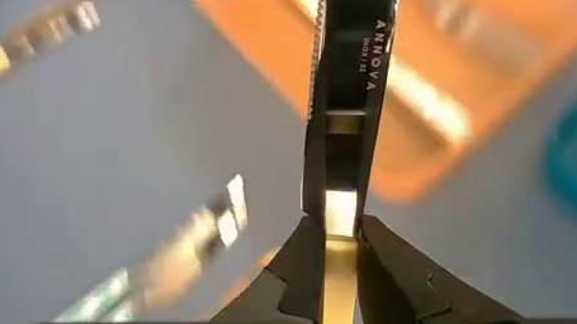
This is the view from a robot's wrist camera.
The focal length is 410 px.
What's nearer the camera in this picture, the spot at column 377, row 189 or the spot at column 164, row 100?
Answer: Between the spot at column 377, row 189 and the spot at column 164, row 100, the one closer to the camera is the spot at column 377, row 189.
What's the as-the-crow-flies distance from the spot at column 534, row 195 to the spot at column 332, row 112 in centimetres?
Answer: Going straight from the spot at column 534, row 195 to the spot at column 332, row 112 covers 20.8 centimeters.
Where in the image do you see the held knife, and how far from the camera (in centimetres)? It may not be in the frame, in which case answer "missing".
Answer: column 341, row 108, 8.7 centimeters
